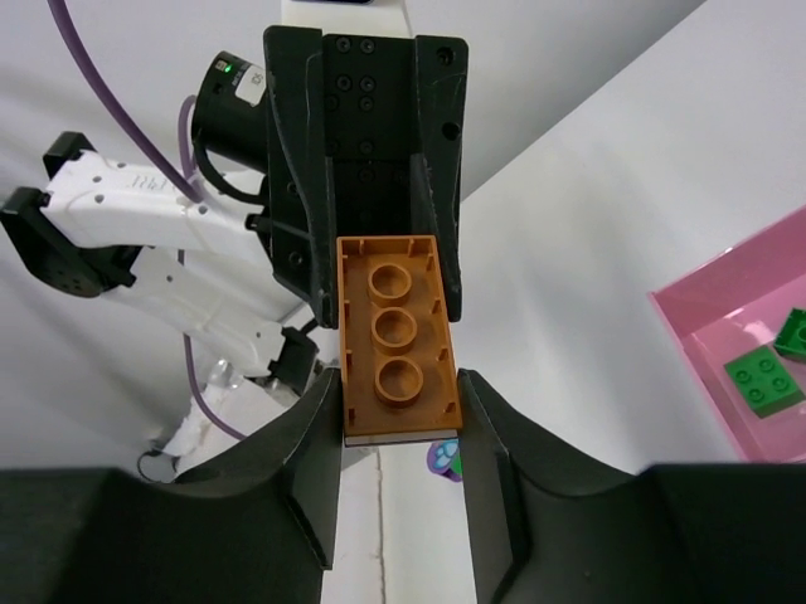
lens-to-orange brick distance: 139mm
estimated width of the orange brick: 31mm
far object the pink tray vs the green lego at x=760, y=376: The pink tray
